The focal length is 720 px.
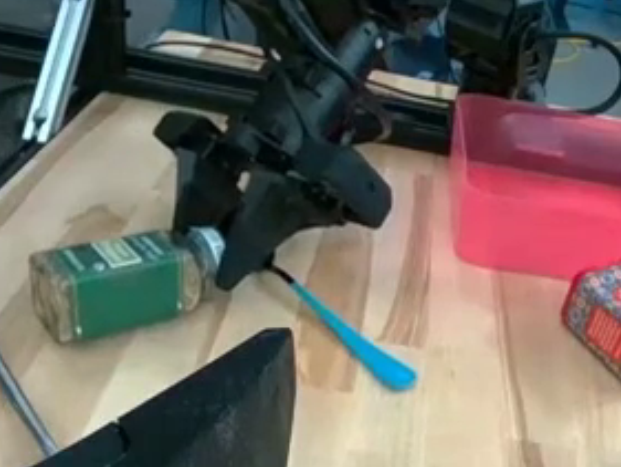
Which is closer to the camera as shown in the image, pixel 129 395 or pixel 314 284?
pixel 129 395

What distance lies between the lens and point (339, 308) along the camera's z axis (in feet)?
1.582

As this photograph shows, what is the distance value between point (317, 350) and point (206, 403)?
370 mm

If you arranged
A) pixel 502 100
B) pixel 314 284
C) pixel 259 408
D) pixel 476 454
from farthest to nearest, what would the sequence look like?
pixel 502 100 → pixel 314 284 → pixel 476 454 → pixel 259 408

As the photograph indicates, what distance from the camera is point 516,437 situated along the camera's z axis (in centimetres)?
40.2

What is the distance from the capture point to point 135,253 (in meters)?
0.428

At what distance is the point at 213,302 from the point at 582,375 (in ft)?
0.801

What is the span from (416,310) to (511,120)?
25.5 cm

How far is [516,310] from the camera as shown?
49.8 cm

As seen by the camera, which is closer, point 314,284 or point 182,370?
point 182,370

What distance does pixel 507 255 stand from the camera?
529 millimetres

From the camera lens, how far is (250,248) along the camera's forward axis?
17.59 inches

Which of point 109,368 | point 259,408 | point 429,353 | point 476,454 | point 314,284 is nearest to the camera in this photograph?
point 259,408

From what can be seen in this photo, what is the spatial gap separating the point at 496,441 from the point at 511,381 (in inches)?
2.10

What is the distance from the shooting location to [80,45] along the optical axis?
64.8 centimetres

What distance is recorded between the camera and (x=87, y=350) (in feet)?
1.403

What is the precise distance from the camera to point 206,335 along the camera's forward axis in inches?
17.65

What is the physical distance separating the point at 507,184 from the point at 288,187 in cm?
28.5

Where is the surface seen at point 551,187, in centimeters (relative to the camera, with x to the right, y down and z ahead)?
(22.7, -4.4, 65.3)

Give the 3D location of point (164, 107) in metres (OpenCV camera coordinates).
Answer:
(-0.132, -0.117, 0.698)

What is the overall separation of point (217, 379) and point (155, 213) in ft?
1.551

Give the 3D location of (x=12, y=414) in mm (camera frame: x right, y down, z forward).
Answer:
(-147, 91, 386)

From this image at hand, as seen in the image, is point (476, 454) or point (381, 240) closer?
point (476, 454)
